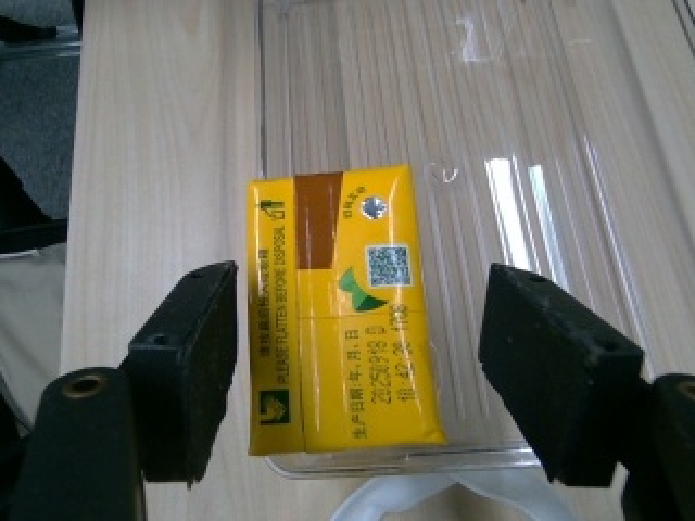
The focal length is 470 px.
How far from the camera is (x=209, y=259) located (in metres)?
0.226

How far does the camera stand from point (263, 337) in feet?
0.329

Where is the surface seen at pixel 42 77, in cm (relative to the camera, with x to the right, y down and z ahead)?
(-71.9, -43.3, 105.3)

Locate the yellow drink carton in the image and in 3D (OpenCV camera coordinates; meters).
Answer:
(344,315), at (-0.001, 0.012, 0.101)

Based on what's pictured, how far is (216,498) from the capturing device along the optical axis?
19.2cm

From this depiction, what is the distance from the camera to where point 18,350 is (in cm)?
29.6

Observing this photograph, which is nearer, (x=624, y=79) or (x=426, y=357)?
(x=426, y=357)

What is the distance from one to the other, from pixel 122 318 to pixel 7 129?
3.565 ft

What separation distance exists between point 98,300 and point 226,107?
4.83 inches

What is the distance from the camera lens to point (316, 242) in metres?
0.107

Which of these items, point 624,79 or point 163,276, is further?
point 624,79

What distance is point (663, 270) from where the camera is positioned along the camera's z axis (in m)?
0.223

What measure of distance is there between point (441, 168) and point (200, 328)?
0.625 feet

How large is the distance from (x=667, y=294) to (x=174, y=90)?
268 millimetres

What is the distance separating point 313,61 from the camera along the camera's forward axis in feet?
0.871

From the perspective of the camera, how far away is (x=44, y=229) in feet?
1.438

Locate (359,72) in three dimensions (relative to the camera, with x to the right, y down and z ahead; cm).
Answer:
(0.6, -10.4, 26.2)

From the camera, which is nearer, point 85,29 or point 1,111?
point 85,29
